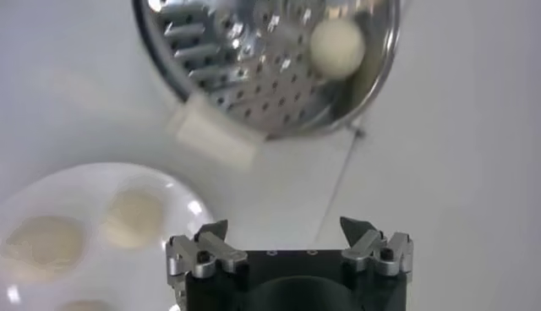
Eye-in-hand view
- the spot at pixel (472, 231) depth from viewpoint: 0.75 m
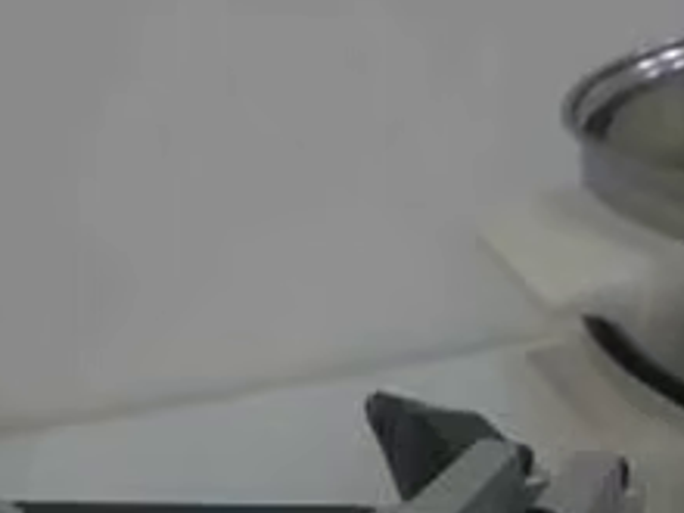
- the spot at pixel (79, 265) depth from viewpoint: 0.65 m
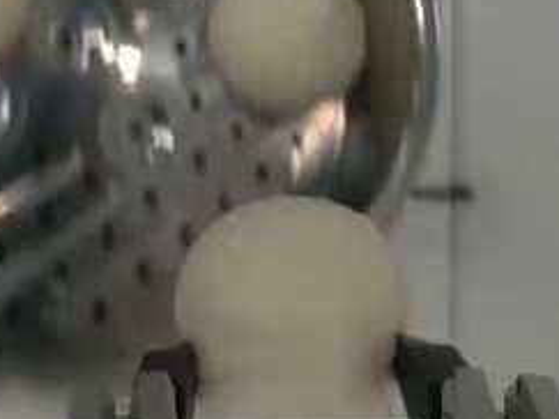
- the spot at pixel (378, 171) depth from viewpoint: 0.32 m
